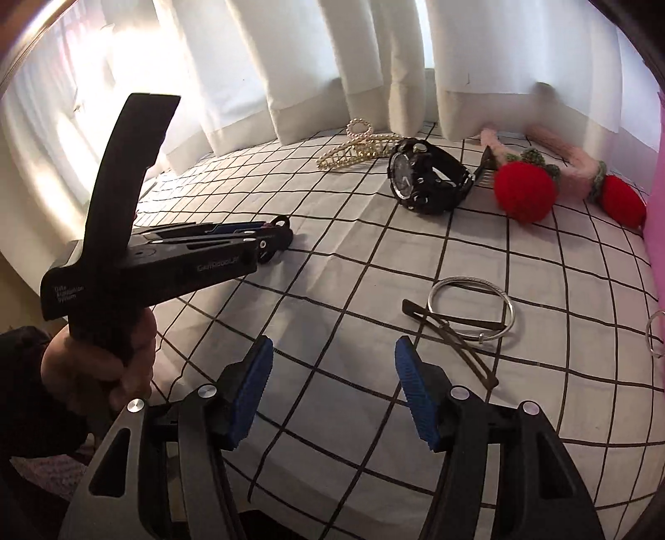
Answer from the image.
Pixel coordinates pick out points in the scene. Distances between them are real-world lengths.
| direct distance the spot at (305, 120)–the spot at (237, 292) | 30.7 cm |
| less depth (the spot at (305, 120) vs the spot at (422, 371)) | the spot at (422, 371) |
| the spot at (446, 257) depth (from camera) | 15.7 cm |
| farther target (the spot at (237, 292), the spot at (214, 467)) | the spot at (237, 292) |
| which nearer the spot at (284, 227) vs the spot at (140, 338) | the spot at (140, 338) |
